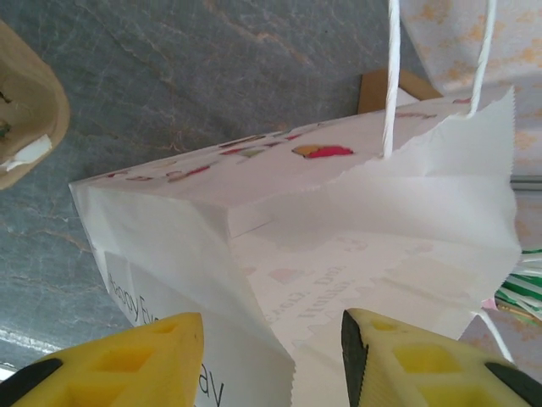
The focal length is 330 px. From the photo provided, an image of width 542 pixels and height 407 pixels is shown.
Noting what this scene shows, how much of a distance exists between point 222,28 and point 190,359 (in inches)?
14.81

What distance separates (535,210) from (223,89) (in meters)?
0.800

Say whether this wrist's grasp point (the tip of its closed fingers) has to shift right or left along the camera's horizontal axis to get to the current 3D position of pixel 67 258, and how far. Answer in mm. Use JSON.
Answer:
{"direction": "left", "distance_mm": 179}

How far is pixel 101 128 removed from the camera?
30.5cm

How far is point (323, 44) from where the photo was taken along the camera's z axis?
47.3cm

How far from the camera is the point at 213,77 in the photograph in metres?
0.372

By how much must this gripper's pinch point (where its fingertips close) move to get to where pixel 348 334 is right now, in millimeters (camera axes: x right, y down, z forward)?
(20, -1, -9)

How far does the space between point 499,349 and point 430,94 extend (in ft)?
1.724

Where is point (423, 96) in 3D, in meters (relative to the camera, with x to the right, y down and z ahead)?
(0.275, -0.190, 0.584)

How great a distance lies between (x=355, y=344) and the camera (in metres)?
0.079

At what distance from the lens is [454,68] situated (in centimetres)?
66.3

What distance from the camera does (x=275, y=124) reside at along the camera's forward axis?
43.0 centimetres

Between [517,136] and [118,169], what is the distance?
2.675ft

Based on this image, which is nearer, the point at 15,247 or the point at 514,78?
the point at 15,247

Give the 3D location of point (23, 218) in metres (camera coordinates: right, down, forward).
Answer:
(-0.202, 0.012, 0.273)

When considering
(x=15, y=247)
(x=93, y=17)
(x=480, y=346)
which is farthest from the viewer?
(x=480, y=346)

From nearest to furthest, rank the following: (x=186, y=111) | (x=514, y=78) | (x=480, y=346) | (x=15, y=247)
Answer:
(x=15, y=247), (x=186, y=111), (x=514, y=78), (x=480, y=346)

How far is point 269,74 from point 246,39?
4.9 cm

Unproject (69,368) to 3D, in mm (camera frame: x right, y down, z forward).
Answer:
(-37, 31, 63)

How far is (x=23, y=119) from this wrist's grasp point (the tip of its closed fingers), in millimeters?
257

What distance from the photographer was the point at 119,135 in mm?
315

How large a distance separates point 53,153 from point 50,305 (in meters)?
0.133

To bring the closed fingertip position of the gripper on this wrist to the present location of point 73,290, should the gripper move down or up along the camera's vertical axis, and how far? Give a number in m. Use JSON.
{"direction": "down", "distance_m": 0.043}

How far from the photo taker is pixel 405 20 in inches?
24.01

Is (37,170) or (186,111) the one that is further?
(186,111)

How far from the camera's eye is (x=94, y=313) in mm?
312

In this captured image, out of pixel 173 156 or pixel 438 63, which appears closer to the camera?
pixel 173 156
